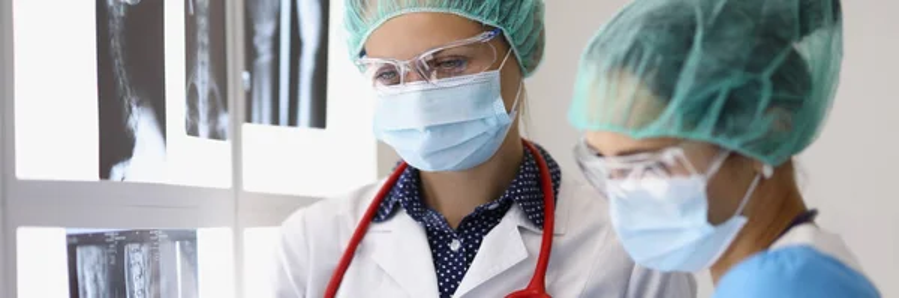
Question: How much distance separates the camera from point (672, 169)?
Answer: ~1.25 metres.

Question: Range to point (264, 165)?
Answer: ~1.96 metres.

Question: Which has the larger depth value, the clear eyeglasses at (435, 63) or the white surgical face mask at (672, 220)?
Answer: The clear eyeglasses.

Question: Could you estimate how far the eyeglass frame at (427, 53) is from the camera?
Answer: ~1.51 metres.

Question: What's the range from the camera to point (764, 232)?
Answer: ~1.25 metres.

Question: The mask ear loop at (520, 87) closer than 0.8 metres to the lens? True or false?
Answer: False.

